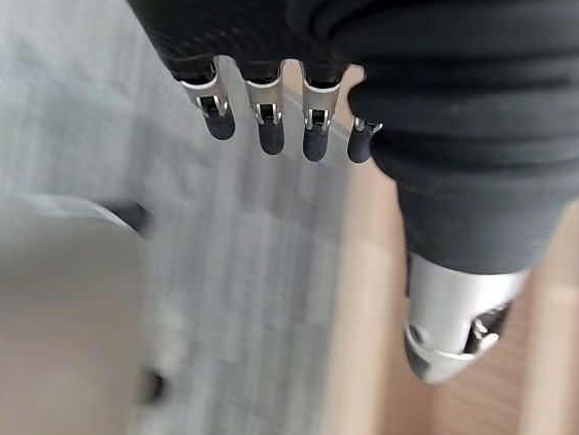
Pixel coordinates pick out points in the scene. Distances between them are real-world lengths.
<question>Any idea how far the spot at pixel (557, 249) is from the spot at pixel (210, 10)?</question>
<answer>516 millimeters</answer>
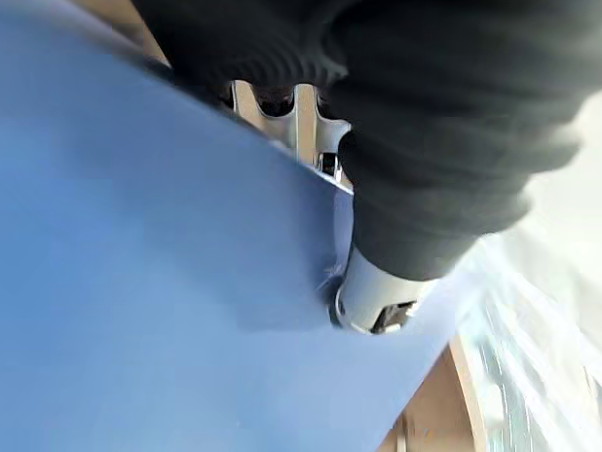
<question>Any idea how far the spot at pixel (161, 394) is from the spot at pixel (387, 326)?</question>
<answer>75 millimeters</answer>
